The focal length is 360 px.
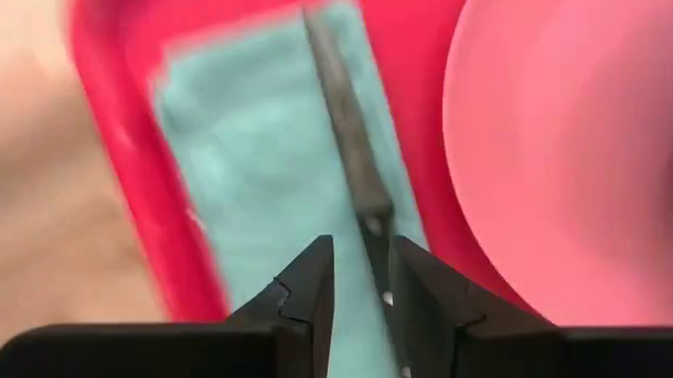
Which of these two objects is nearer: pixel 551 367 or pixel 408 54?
pixel 551 367

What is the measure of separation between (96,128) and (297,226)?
139 millimetres

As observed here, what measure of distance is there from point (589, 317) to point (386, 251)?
106 millimetres

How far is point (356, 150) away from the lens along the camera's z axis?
0.634ft

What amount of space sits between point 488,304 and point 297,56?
167 millimetres

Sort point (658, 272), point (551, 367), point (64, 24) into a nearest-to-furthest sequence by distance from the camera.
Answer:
point (551, 367) → point (658, 272) → point (64, 24)

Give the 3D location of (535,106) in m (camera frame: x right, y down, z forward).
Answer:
(0.107, -0.044, 0.192)

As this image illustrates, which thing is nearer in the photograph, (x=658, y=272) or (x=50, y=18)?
(x=658, y=272)

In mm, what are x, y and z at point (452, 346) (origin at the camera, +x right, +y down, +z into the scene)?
(20, 28, 62)

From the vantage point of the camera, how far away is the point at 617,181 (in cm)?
18.8

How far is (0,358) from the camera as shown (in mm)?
35

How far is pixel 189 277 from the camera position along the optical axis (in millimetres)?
201

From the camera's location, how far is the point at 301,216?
198 mm

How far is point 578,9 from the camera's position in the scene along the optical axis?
188 millimetres

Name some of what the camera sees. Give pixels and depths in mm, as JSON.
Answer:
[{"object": "knife", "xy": [348, 157], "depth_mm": 194}, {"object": "teal napkin", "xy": [266, 169], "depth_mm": 199}]

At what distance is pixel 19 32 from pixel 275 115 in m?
0.172

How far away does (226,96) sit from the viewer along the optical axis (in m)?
0.198

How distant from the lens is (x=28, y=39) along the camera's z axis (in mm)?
217
